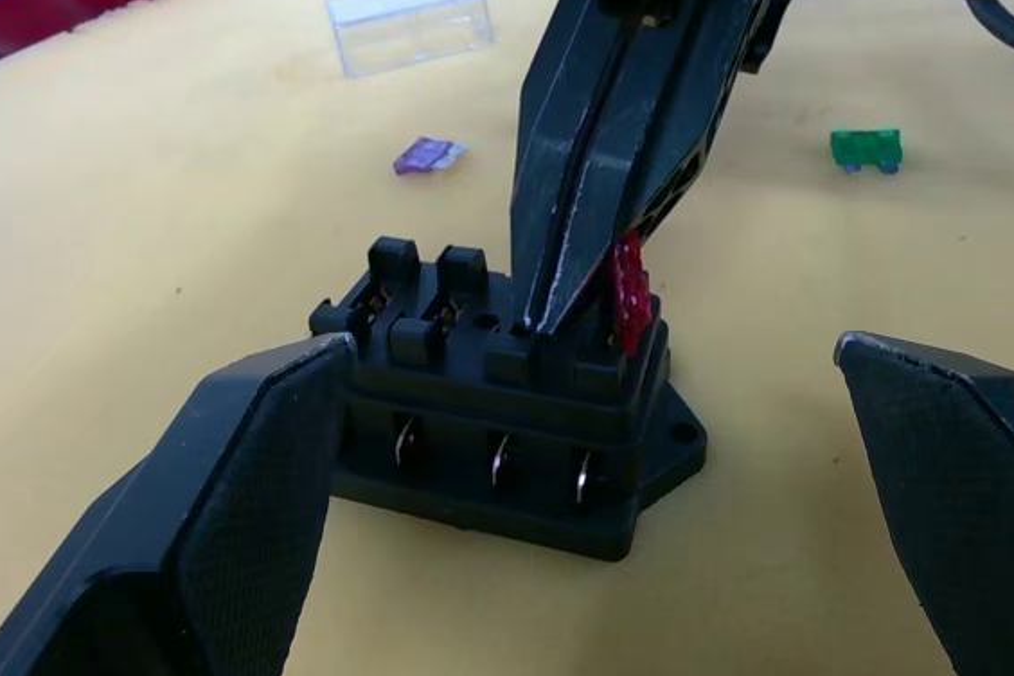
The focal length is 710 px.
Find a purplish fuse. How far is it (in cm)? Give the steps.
Location: (425, 153)
Edges: (400, 157), (465, 152)
Span in the image = sqrt((465 - 400)^2 + (157 - 152)^2) = 65 px
Real span ≈ 2.2 cm
Depth = focal length * real span / span in the image = 710 * 2.2 / 65 = 24.0 cm
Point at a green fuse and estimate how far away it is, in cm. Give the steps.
Location: (865, 150)
Edges: (831, 151), (903, 151)
Span in the image = 903 - 831 = 72 px
Real span ≈ 2.0 cm
Depth = focal length * real span / span in the image = 710 * 2.0 / 72 = 19.7 cm
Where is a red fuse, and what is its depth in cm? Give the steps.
Location: (631, 293)
Edges: (627, 233), (634, 355)
Span in the image = sqrt((634 - 627)^2 + (355 - 233)^2) = 122 px
Real span ≈ 2.1 cm
Depth = focal length * real span / span in the image = 710 * 2.1 / 122 = 12.2 cm
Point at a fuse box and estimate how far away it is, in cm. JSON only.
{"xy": [504, 407], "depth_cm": 12.2}
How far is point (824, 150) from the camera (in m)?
0.21
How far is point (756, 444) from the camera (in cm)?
13.6
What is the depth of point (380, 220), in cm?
21.5
